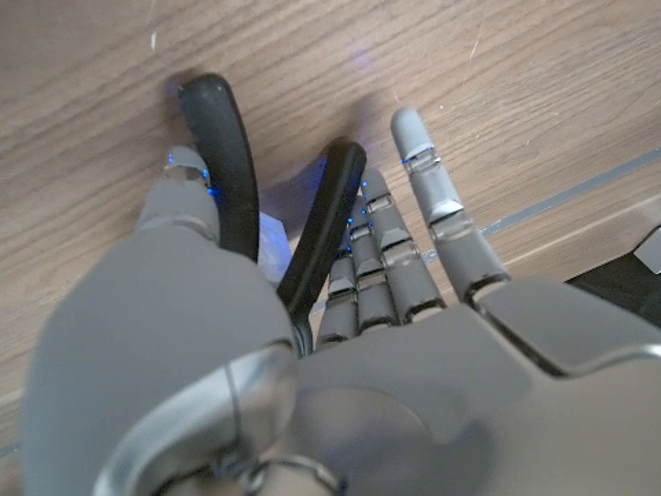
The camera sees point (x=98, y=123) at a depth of 13 centimetres.
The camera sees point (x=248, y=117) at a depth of 15 centimetres.
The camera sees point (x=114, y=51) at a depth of 12 centimetres.
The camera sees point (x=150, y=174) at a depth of 16 centimetres.
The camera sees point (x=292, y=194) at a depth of 20 centimetres.
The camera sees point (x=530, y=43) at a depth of 17 centimetres.
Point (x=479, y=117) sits 20 centimetres from the camera.
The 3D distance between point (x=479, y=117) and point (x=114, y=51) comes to 20 centimetres.
